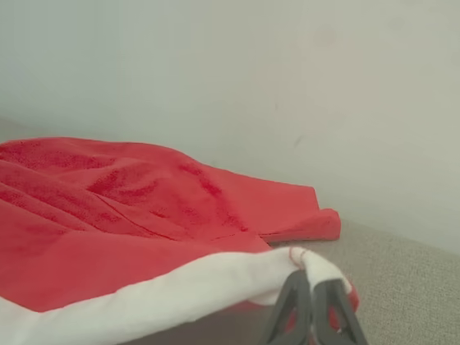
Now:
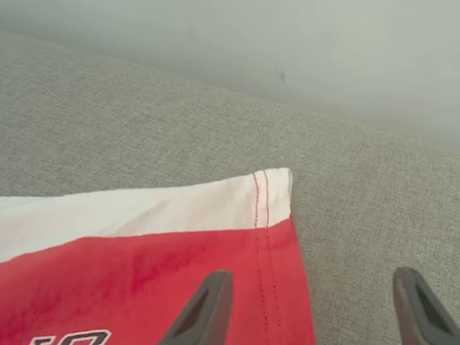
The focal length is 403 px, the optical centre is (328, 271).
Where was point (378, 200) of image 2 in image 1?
[321, 243]
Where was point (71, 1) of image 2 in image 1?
[131, 136]
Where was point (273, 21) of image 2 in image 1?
[266, 163]
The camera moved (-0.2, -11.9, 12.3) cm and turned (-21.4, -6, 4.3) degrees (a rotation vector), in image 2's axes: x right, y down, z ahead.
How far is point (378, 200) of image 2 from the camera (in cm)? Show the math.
Same point in image 1: (321, 243)
Lens distortion: small
With the camera's turn undone = (321, 243) rotated by (21.4, 6, -4.3) degrees = (357, 78)
Shift in y = 78 − 200 = -122 px
Pixels from centre = 78 − 271 = -193 px
Depth = (focal length × move down − pixels from centre × move ahead) ÷ shift = (403 × (-11.9) − (-193) × 12.3) ÷ (-122) = (-4795.7 − (-2373.9)) ÷ (-122) = -2421.8 ÷ (-122) = 19.9 cm
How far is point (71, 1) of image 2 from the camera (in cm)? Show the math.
Same point in image 1: (131, 136)
Lens distortion: too large to triangulate
Estimated depth ≈ 37.9 cm
